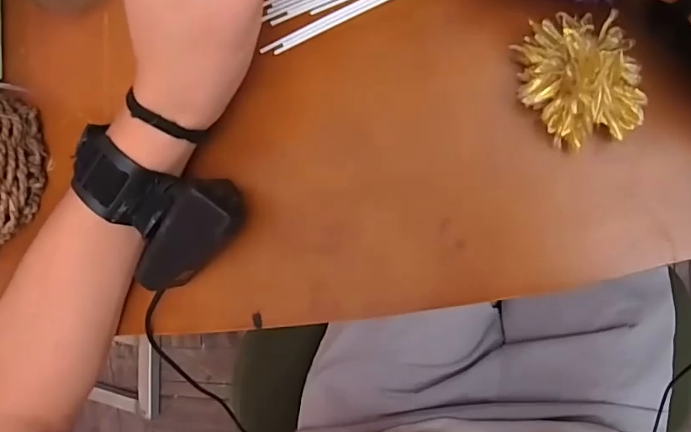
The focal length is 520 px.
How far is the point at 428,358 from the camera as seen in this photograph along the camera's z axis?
486mm

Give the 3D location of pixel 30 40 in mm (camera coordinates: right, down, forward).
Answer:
(-235, -139, 326)

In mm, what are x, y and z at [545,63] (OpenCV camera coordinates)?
(95, -66, 216)

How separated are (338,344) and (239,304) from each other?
0.907 feet

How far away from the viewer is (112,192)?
9.29 inches

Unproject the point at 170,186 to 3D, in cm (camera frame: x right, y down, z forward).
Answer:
(-8.8, -1.5, 25.1)

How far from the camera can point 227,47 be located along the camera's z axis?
21.1 cm

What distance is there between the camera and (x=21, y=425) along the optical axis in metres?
0.259

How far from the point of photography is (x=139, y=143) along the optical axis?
0.237 m

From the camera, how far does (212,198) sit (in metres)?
0.248

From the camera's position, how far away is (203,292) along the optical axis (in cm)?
28.7

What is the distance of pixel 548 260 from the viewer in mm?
243

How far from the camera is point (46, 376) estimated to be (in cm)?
26.3
